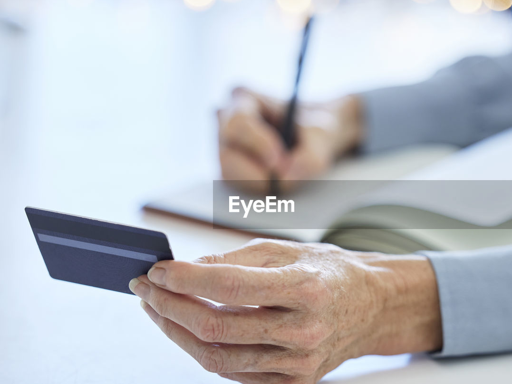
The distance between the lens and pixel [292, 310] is 45.8 centimeters.
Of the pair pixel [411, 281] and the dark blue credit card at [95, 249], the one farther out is pixel [411, 281].
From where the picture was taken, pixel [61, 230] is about 44.3 centimeters away.
